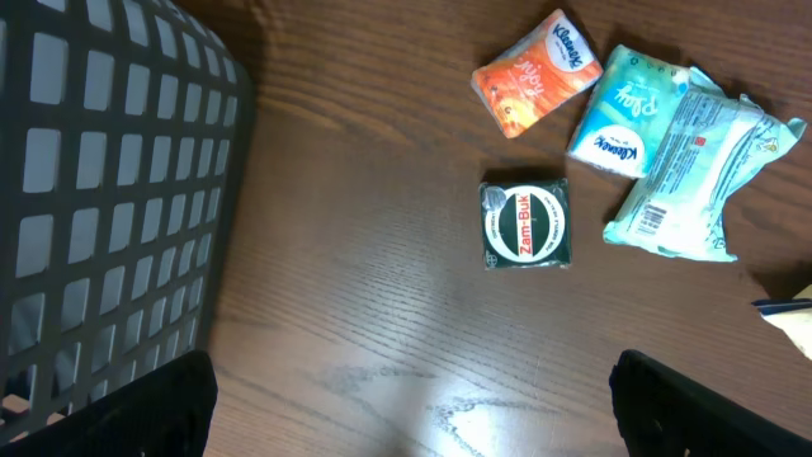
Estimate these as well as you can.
- Reading the picture downward from its upper edge, which comes last, the orange Kleenex pack @ (548, 69) or the white-green wipes pack @ (726, 139)?
- the white-green wipes pack
- If the white-green wipes pack @ (726, 139) is tapped gently on its left side as the camera sees it, so it shifts a bit, are the orange Kleenex pack @ (548, 69) and the white-green wipes pack @ (726, 139) closer together or further apart afterwards?
- further apart
- A stop to keep the orange Kleenex pack @ (548, 69) from being shoved away by the gripper should go on which side of the orange Kleenex pack @ (548, 69), left or right, in the camera's view?
- right
